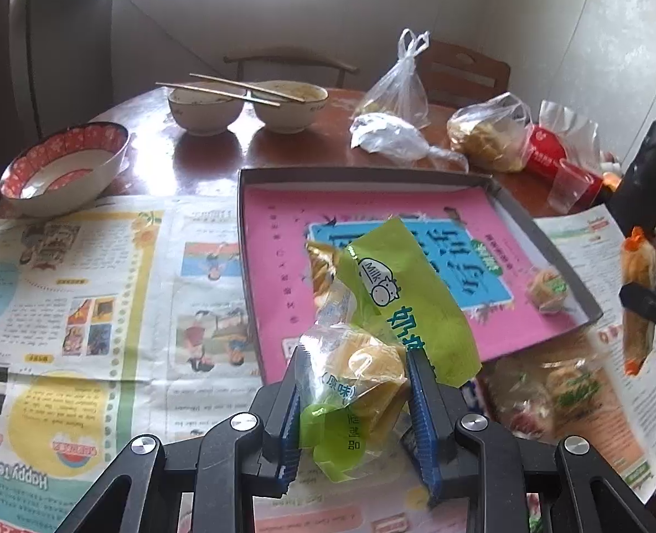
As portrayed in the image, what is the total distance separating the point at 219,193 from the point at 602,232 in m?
0.545

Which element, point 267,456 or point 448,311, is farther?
point 448,311

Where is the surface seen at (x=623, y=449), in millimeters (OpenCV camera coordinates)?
(250, 161, 179)

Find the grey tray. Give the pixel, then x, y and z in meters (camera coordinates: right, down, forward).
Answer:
(553, 258), at (0.236, -0.009, 0.303)

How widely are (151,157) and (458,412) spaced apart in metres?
0.436

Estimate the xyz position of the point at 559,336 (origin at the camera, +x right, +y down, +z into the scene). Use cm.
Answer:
(18.0, 5.5, 21.9)

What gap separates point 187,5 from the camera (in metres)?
0.872

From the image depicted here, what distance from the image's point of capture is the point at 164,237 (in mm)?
282

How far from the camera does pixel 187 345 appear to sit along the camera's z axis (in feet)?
0.710

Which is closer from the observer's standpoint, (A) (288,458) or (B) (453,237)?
(A) (288,458)

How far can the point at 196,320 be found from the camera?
232 mm

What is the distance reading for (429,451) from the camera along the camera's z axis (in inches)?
2.86

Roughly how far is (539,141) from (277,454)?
0.636 metres

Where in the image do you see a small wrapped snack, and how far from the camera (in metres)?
[546, 286], 0.263 metres

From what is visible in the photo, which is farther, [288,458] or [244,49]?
[244,49]

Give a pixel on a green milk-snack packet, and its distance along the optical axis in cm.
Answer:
(397,300), 12.1 cm

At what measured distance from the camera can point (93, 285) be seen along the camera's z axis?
9.19 inches

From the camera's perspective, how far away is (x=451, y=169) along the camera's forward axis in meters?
0.407

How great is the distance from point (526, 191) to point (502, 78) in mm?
956

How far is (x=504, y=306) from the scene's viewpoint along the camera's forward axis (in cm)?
27.0

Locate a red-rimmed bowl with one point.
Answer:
(65, 167)
